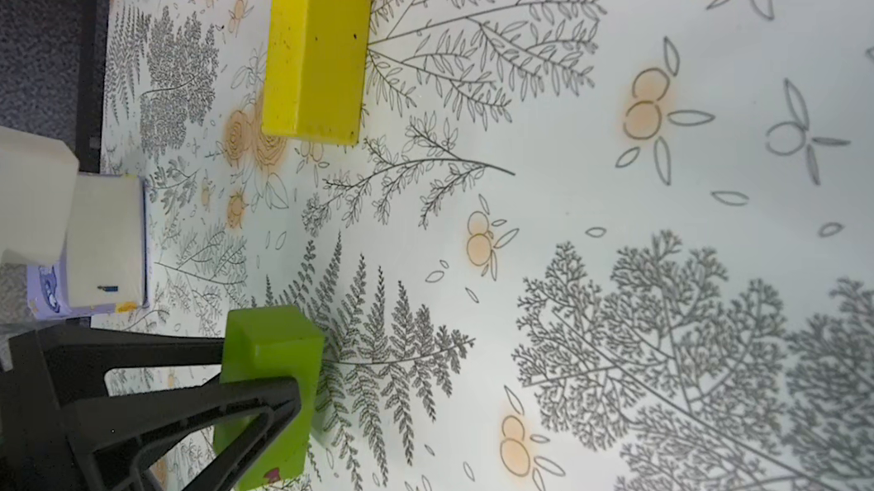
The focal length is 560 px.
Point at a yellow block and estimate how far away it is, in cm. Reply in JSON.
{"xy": [317, 2], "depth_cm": 20.7}
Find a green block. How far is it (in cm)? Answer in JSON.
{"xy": [273, 338], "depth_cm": 20.7}
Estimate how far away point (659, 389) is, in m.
0.134
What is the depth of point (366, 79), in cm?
22.5
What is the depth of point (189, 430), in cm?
17.5
